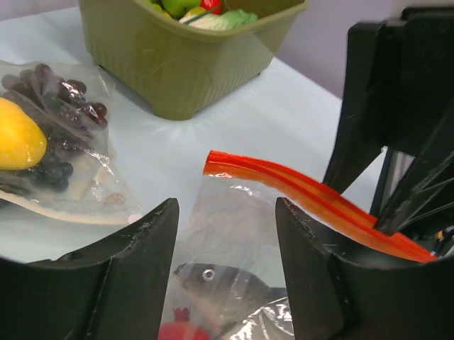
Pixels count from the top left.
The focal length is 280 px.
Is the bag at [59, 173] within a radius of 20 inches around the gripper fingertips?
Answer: yes
